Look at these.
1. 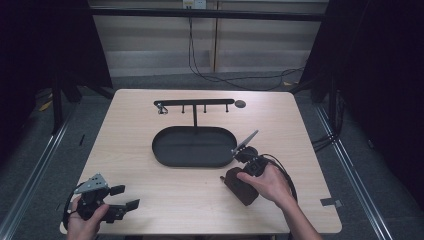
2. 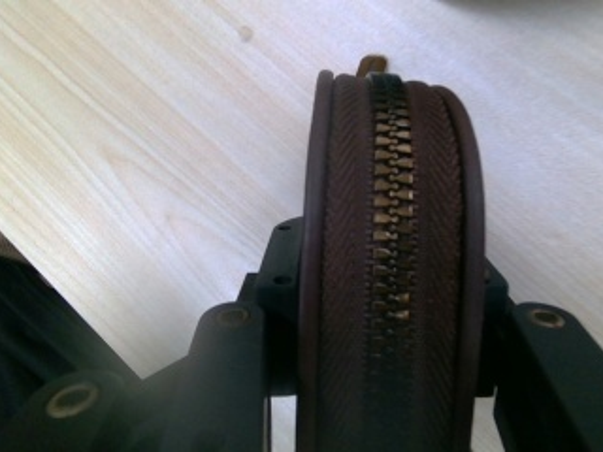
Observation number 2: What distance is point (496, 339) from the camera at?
75 millimetres
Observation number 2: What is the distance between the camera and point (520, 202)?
135 millimetres
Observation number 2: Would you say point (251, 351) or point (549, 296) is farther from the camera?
Point (549, 296)
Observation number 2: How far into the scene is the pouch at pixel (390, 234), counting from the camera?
65 millimetres
